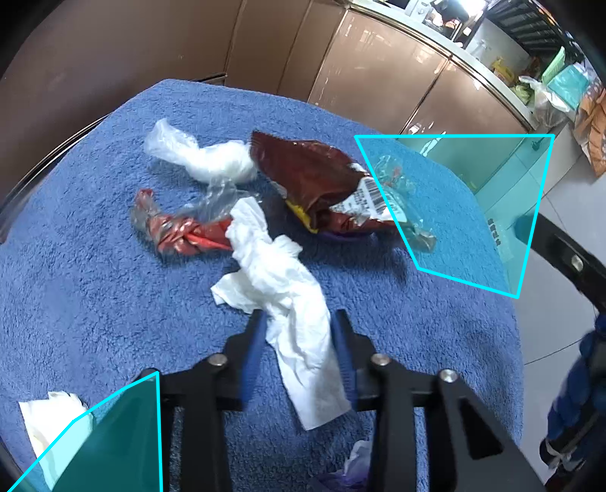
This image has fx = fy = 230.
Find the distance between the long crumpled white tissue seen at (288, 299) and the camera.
Approximately 0.114 m
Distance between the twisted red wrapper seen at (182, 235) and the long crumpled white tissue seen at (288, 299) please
Approximately 0.067 m
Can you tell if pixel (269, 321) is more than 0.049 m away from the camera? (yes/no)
Yes
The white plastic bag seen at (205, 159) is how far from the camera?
Approximately 0.145 m
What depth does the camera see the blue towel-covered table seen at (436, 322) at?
Approximately 0.164 m
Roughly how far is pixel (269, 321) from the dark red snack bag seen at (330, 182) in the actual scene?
Approximately 0.081 m
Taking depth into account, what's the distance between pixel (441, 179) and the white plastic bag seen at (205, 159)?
Approximately 0.337 m
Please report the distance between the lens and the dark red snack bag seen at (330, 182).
Approximately 0.119 m
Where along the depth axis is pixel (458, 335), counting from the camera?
Approximately 0.166 m
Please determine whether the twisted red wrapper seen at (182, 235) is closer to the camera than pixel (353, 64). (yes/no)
Yes
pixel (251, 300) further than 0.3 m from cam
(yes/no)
No
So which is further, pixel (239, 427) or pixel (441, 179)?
Pixel (441, 179)
